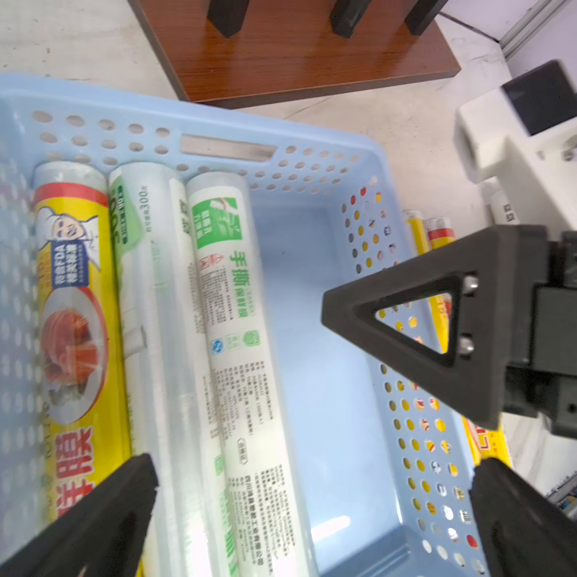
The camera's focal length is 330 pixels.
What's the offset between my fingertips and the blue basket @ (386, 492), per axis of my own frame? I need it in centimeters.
5.8 right / 18.6 down / 11.7 forward
